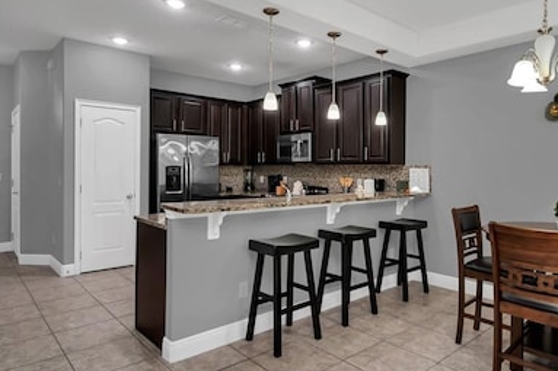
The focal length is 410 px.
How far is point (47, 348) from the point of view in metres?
3.20

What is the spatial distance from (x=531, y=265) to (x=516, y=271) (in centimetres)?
10

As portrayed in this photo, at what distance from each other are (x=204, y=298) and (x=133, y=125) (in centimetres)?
308

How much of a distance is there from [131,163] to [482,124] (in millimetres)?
4191

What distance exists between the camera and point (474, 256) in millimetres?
4437

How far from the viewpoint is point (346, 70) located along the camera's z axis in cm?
548

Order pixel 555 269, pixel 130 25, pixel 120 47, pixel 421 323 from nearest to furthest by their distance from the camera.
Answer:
pixel 555 269
pixel 421 323
pixel 130 25
pixel 120 47

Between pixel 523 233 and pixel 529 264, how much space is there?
0.17 metres

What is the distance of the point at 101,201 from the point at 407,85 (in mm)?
3953

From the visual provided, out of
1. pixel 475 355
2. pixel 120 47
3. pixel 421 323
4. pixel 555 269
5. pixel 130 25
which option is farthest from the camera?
pixel 120 47

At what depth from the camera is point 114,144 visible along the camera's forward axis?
5.29 metres

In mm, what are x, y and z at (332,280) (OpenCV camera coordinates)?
(474, 801, 3539)

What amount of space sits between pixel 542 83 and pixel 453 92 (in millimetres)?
1981

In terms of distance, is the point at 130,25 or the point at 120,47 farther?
the point at 120,47

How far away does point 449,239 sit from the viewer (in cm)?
441

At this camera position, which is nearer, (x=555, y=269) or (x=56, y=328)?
(x=555, y=269)

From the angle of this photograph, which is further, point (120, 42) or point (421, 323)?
point (120, 42)

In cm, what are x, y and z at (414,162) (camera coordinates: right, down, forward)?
(161, -28, 473)

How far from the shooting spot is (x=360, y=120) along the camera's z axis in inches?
192

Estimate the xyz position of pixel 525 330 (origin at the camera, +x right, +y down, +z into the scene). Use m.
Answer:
(1.69, 0.99, 2.74)

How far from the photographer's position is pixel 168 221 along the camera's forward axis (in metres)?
2.97

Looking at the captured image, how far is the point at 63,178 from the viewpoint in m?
5.08

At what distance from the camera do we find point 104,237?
17.4ft
